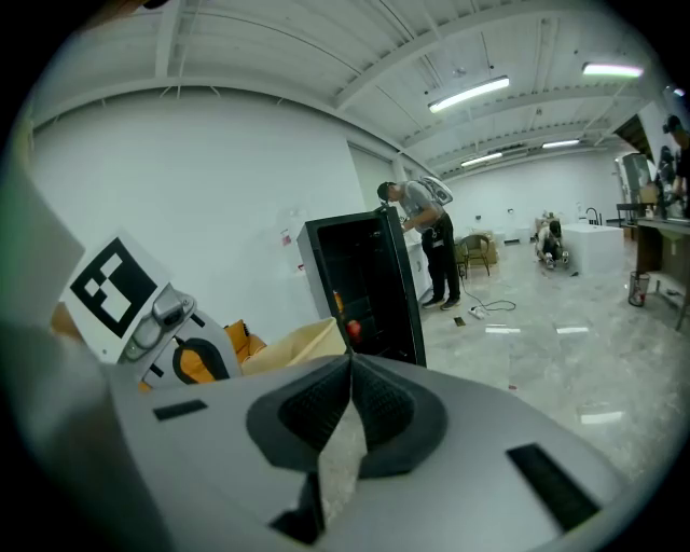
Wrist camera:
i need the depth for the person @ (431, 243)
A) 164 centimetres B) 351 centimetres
A
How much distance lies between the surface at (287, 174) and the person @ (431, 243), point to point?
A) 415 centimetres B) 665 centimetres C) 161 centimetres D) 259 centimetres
C
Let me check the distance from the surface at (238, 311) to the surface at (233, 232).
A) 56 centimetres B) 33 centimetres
A
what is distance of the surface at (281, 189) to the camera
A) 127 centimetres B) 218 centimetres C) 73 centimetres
A
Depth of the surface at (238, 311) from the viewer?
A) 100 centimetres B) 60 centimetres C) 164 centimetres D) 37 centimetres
A
